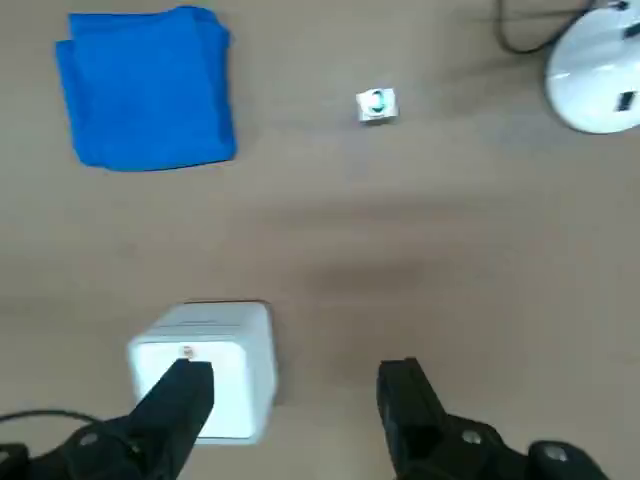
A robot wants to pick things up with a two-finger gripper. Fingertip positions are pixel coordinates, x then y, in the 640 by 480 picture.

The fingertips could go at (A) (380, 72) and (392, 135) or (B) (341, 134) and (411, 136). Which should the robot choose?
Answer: A

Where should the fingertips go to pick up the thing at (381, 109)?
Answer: [[372, 84], [377, 128]]

